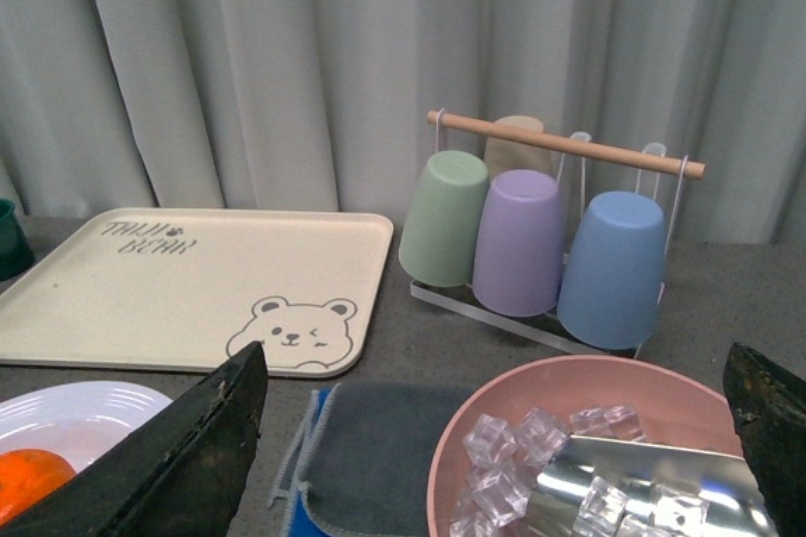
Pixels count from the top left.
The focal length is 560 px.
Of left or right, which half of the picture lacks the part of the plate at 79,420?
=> Right.
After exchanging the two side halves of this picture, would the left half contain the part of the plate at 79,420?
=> No.
